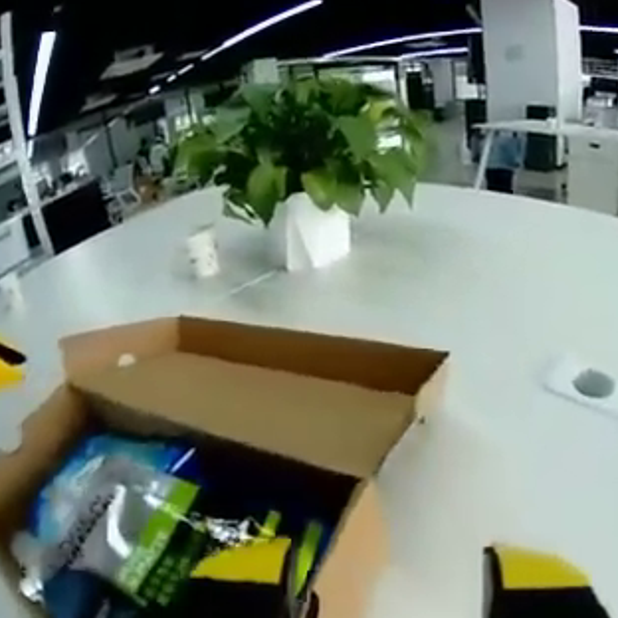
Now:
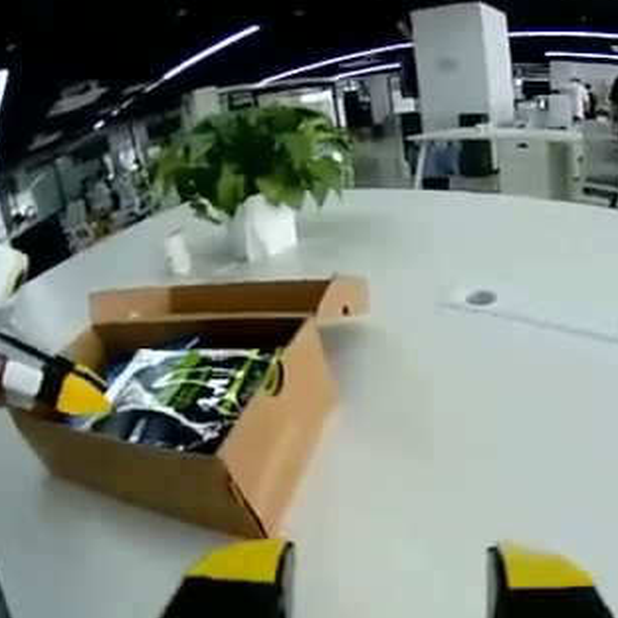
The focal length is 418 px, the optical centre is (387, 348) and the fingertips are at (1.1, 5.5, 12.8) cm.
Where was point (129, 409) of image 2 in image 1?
[91, 573]
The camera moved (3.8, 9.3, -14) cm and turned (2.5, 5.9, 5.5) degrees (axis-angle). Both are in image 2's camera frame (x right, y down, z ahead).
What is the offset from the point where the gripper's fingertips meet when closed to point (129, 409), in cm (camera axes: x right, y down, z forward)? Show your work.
Same point in image 1: (91, 573)
Lens distortion: too large to triangulate
Depth ≈ 27.2 cm
Right of the camera ≈ -19.6 cm
Down from the camera ≈ 4.6 cm
From the fingertips = (right, down, depth) − fingertips = (-19.6, 4.6, 27.2) − (1.1, 5.5, 12.8) = (-20.7, -0.9, 14.4) cm
Between the fingers? no
